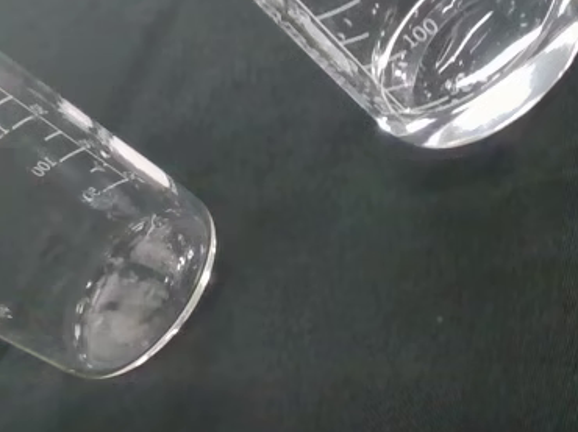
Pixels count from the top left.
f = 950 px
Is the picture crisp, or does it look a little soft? It looks a little soft, with fine details slightly blurred.
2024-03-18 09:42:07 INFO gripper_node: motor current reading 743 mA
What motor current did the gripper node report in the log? The gripper node reported a motor current of 743 mA.
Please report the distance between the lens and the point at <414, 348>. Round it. 21 cm
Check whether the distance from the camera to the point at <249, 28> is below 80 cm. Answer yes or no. yes
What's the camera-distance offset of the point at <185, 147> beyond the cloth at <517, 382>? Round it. 15 cm
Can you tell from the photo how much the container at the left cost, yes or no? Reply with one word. No
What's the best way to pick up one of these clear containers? Gently, with a steady grip around the sides.
